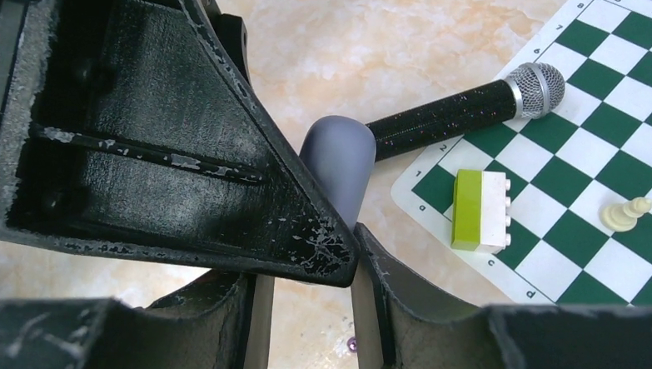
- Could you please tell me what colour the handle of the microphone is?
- The microphone's handle is black.
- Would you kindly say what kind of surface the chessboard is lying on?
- A beige, marble-patterned surface
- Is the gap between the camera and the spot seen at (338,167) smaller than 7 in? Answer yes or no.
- yes
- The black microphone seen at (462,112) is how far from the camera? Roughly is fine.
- The black microphone seen at (462,112) sits about 13 in away.
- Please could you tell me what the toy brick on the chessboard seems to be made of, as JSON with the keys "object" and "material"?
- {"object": "toy brick", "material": "plastic"}
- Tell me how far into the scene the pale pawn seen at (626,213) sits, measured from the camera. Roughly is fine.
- 11 in from the camera.
